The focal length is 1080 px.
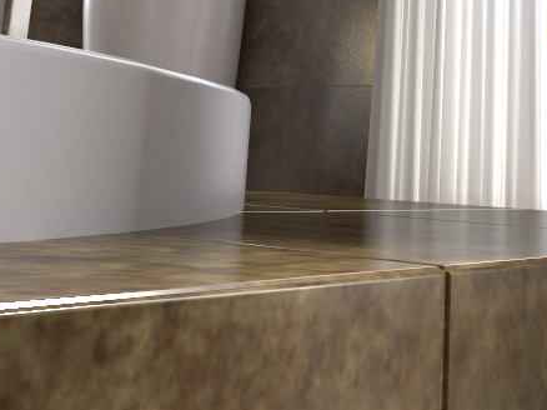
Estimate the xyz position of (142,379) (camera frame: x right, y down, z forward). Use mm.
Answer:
(-37, 47, 347)

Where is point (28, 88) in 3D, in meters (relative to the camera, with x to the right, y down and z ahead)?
(-0.11, -0.05, 0.50)

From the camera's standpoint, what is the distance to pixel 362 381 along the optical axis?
1.40ft

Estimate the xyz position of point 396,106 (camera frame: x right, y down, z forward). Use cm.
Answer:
(30, -23, 274)

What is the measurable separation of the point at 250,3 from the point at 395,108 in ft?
2.07

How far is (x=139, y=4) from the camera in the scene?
2.82 m

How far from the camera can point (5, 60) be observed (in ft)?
1.59

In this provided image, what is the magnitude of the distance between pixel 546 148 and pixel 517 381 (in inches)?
80.7

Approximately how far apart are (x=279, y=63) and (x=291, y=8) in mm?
155

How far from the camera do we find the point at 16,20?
3.51m

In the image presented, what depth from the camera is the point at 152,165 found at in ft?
2.02

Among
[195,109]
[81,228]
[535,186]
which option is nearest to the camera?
[81,228]

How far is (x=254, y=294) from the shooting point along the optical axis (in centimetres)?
38

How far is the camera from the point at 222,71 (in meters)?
2.96

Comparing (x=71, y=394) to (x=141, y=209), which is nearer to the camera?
(x=71, y=394)

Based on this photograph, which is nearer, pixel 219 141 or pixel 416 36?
pixel 219 141

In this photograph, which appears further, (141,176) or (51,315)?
(141,176)

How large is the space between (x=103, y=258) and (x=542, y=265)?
205mm

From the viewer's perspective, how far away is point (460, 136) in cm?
260

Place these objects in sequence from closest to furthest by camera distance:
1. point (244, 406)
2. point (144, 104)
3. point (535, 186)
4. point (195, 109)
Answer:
point (244, 406), point (144, 104), point (195, 109), point (535, 186)

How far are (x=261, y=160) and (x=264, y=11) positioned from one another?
1.34 ft

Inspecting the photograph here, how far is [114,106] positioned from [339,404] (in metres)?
0.22

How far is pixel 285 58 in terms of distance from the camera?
3022 millimetres
